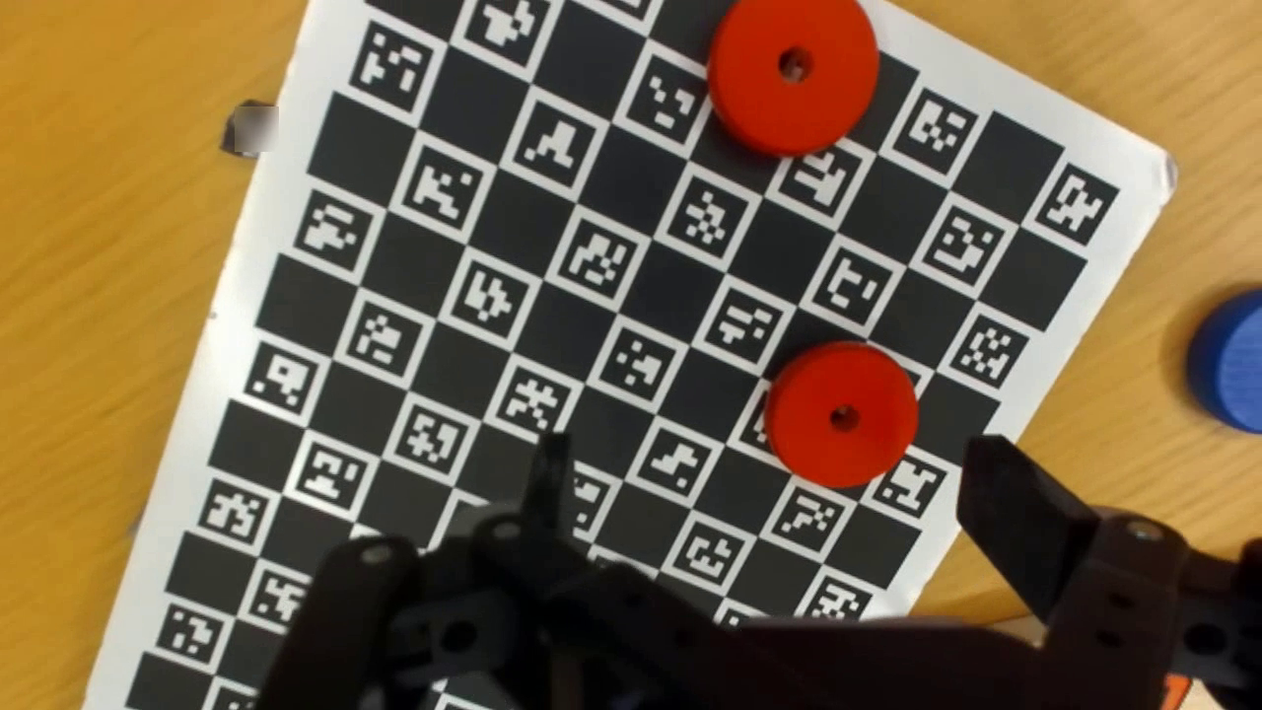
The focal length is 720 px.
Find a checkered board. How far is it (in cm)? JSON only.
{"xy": [527, 264], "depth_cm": 17.6}
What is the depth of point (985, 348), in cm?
18.4
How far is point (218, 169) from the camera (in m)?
0.190
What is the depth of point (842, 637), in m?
0.094
